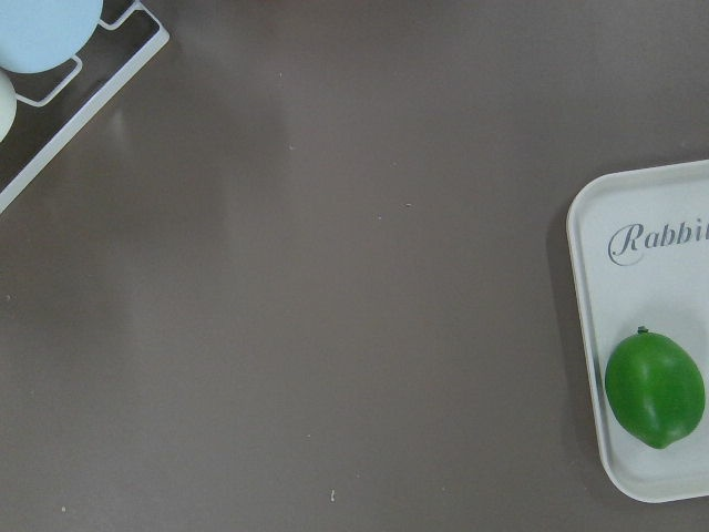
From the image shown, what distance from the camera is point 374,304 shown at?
355 mm

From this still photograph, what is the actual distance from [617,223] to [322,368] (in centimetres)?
22.5

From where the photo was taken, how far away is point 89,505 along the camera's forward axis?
35.5 centimetres

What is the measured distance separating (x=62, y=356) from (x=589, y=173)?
386 mm

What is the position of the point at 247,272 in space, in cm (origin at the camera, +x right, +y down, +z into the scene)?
(-7.4, 0.2, 35.6)

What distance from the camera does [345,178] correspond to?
0.357 meters

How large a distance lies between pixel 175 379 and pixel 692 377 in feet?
1.085

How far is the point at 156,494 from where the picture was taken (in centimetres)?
35.5

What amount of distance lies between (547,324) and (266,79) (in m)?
0.258

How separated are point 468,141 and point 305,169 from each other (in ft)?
0.375

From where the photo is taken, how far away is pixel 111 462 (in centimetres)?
35.6

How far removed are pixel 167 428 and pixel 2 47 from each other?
0.812 feet

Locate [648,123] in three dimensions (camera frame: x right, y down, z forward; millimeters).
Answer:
(203, -101, 355)

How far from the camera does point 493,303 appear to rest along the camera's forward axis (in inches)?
13.96

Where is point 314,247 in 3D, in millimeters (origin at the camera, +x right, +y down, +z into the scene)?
(-28, -15, 356)

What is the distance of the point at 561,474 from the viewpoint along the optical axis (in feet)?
1.157

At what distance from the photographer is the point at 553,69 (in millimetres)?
356

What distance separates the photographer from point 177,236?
357 mm
